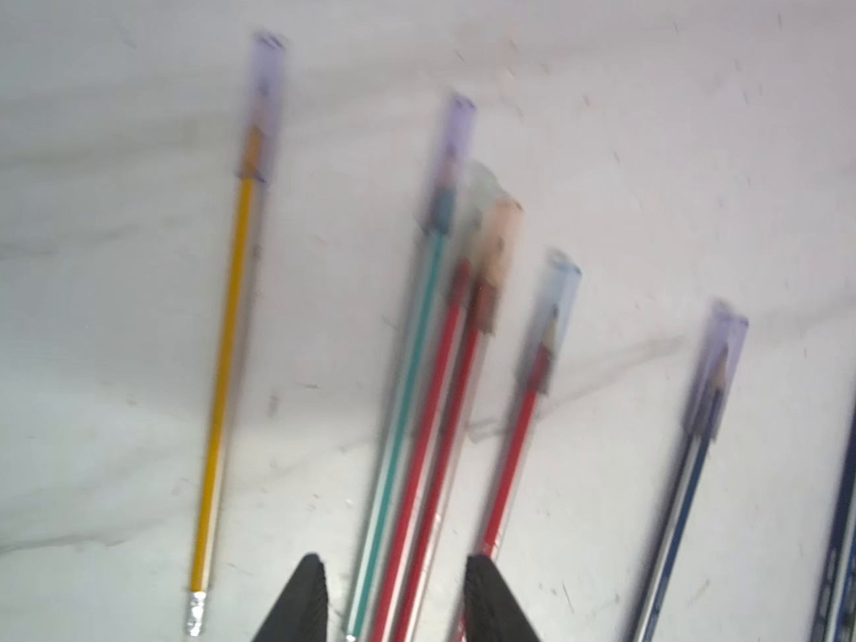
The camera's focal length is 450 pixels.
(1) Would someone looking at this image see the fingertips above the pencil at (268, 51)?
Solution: no
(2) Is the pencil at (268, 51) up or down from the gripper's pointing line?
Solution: up
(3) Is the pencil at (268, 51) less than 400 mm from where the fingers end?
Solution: yes
